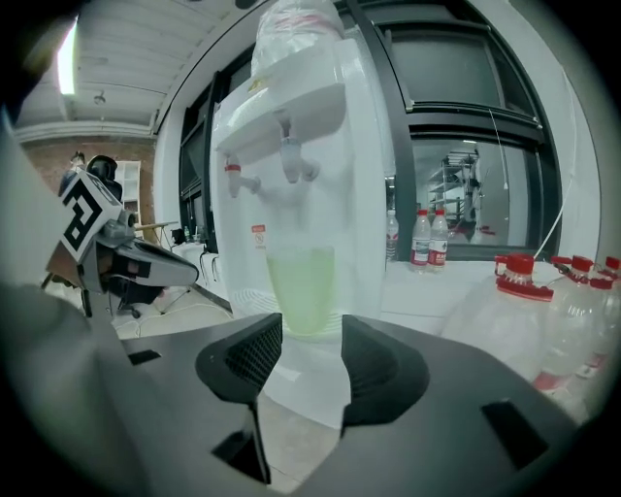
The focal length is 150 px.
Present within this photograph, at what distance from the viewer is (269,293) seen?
26.4cm

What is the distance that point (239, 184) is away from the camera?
202 millimetres

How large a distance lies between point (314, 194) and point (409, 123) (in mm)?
726

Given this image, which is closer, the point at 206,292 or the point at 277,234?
the point at 277,234

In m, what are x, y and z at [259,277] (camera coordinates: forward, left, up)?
(0.267, 0.100, -0.064)

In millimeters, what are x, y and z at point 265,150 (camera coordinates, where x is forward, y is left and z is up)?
(214, 77, 154)

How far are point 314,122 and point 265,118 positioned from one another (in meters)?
0.073

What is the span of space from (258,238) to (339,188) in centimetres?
16.0

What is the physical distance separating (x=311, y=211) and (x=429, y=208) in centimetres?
81.5

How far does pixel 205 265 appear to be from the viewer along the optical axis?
0.965 meters

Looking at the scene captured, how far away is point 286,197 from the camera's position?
21.3cm

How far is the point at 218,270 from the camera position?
34.23 inches

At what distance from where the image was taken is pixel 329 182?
180mm

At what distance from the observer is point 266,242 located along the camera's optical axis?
0.802ft

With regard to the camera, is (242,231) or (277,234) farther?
(242,231)

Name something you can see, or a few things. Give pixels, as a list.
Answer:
- cup (303, 290)

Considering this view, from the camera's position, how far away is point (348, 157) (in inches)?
6.30

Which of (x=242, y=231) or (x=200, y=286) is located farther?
(x=200, y=286)
